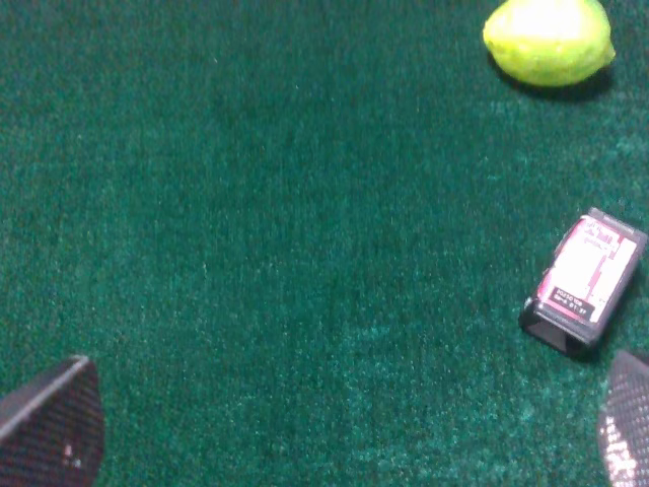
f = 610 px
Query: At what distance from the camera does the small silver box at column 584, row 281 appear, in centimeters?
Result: roughly 36.1 cm
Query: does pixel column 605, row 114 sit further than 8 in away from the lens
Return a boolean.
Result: true
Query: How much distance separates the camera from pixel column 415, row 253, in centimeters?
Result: roughly 40.8 cm
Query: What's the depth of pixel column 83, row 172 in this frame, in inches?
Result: roughly 16.5 in
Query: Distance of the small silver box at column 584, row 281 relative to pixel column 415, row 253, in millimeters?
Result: roughly 104 mm
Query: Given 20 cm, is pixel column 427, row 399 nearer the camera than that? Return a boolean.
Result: false
